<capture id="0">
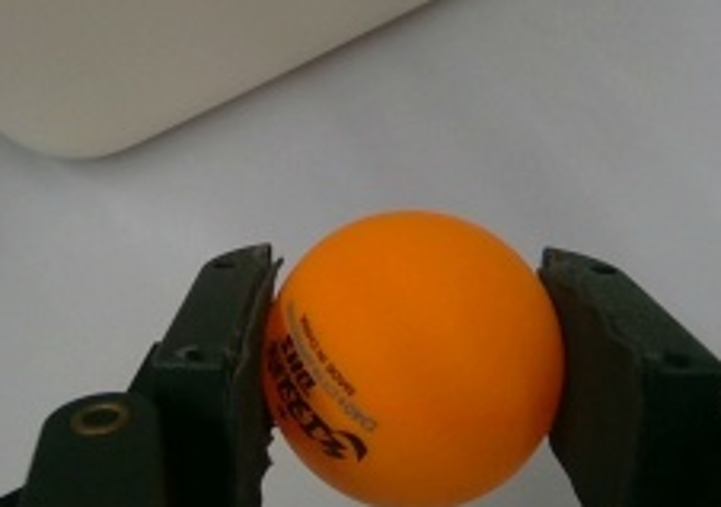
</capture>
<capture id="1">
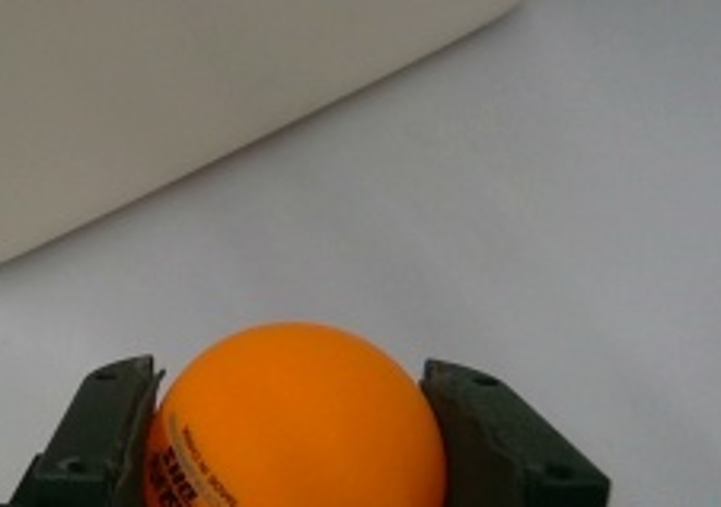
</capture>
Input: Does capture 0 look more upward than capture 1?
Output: no
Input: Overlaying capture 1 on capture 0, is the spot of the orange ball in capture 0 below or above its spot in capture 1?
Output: above
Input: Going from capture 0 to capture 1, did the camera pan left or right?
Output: right
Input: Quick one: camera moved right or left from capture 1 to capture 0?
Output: left
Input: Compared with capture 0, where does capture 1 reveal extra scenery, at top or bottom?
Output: top
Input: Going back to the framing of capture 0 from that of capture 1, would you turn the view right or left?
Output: left
